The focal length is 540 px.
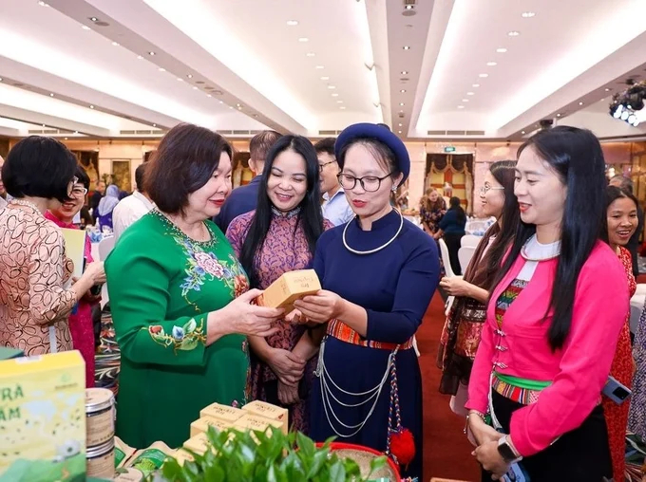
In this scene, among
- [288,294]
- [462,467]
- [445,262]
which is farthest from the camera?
[445,262]

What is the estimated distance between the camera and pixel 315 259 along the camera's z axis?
6.36ft

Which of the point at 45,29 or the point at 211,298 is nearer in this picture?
the point at 211,298

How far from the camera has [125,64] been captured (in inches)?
397

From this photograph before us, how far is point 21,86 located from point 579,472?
1063cm

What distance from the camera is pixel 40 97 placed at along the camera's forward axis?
1339 cm

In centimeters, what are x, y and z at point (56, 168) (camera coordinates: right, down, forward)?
(-109, -30, 219)

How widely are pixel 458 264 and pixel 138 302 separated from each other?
7.93m

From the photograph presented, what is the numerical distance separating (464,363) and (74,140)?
789 inches

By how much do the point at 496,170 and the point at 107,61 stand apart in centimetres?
912

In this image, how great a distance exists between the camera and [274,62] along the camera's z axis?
384 inches

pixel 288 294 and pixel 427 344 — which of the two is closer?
pixel 288 294

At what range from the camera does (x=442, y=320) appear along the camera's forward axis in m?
6.67

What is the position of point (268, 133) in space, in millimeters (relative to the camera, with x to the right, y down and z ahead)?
(-332, -656, 3258)

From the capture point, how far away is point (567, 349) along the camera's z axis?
132 centimetres

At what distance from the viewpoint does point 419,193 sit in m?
19.0

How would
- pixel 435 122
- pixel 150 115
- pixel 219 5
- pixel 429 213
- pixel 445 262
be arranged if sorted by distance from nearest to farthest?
pixel 445 262, pixel 219 5, pixel 429 213, pixel 150 115, pixel 435 122

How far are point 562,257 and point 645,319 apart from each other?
1.77 metres

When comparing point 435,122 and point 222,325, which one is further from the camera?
point 435,122

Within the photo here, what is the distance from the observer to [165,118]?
47.1 feet

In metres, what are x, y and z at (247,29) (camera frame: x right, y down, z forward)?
(-1.09, -3.06, 7.75)

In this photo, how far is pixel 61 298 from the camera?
2035mm

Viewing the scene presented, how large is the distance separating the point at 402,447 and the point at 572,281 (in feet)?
2.18
